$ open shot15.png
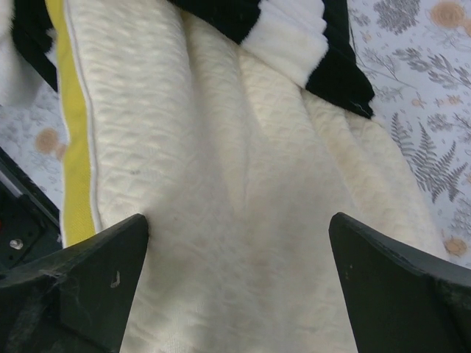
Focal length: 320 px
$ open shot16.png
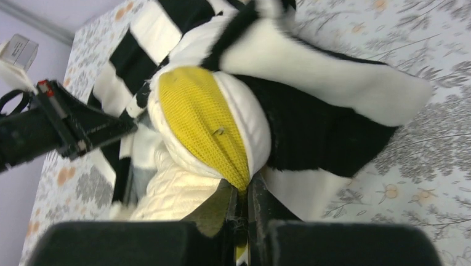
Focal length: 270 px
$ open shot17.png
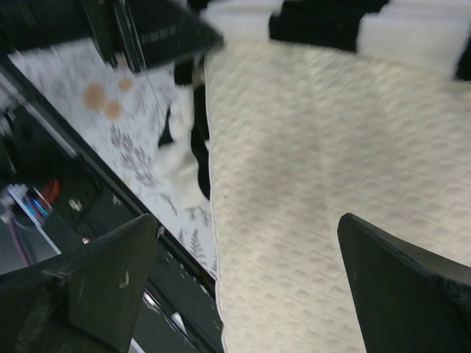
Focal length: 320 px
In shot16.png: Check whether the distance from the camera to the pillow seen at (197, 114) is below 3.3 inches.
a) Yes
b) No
b) No

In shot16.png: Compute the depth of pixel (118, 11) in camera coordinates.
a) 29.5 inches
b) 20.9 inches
a) 29.5 inches

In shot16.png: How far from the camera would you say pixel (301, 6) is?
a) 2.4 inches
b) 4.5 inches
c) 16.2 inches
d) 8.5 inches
c) 16.2 inches

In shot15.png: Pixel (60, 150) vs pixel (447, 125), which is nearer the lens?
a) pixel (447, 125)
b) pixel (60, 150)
a) pixel (447, 125)

